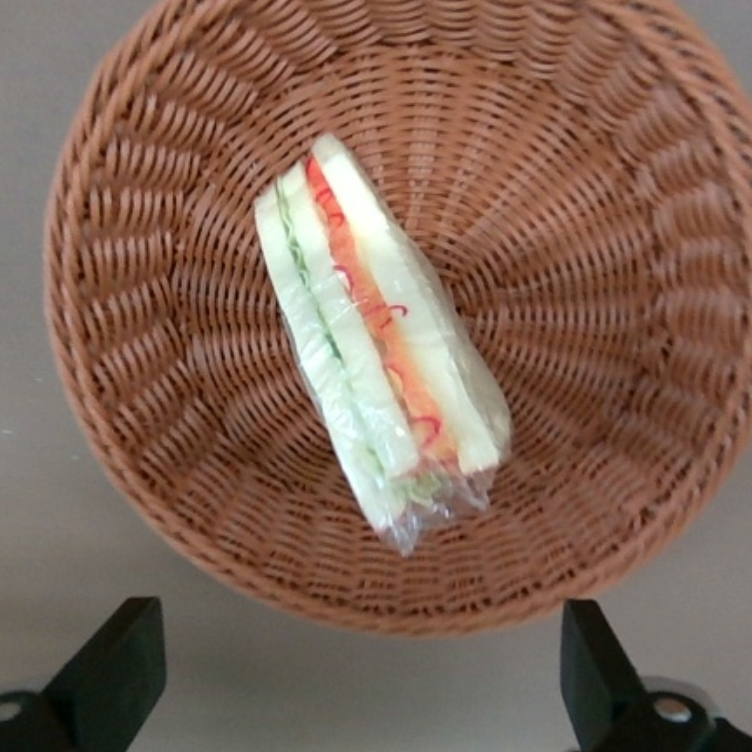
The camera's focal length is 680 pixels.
<question>For the gripper to line up with the basket at (622, 280), what vertical move in the tool frame is needed?</question>
<answer>Up: 78 mm</answer>
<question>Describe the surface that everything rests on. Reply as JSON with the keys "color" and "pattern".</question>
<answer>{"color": "grey", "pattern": "plain"}</answer>
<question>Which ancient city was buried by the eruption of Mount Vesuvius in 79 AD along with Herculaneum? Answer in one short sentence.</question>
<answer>The city was Pompeii.</answer>
<question>What distance along the pointing axis separates the jaws from the basket at (622, 280)?</question>
<answer>About 151 mm</answer>
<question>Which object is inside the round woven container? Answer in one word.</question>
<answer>Sandwich</answer>
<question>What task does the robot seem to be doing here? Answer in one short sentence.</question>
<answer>It seems to be picking up or placing a wrapped food item.</answer>
